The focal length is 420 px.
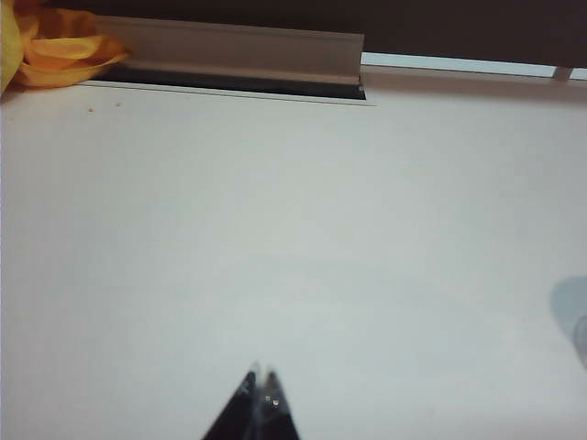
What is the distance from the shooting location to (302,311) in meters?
0.257

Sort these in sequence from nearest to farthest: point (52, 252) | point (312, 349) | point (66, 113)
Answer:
1. point (312, 349)
2. point (52, 252)
3. point (66, 113)

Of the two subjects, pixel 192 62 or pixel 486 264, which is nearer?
pixel 486 264

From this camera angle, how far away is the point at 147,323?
0.244 metres

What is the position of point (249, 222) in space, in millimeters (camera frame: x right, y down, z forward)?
(-41, 1, 322)

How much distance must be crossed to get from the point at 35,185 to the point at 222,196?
15.3 centimetres

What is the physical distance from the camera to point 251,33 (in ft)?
1.838

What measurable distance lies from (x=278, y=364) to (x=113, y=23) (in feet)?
1.712

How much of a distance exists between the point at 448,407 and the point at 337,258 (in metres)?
0.117

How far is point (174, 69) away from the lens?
1.856ft

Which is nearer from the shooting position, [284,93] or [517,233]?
[517,233]

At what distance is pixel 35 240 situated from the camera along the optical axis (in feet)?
0.959

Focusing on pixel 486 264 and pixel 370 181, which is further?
pixel 370 181

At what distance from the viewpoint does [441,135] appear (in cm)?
46.3

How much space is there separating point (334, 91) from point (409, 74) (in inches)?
5.68

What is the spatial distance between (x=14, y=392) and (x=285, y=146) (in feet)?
0.975

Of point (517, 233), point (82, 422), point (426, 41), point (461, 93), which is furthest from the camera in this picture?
point (426, 41)

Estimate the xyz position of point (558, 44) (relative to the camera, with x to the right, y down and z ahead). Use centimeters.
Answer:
(37.4, -25.8, 60.7)

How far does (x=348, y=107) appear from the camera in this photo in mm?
507

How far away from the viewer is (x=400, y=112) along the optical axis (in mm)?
504

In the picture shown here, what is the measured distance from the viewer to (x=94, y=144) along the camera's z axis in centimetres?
40.1

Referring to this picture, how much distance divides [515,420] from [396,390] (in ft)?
0.197

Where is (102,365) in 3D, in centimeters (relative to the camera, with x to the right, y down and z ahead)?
(-10.5, 7.6, 22.2)
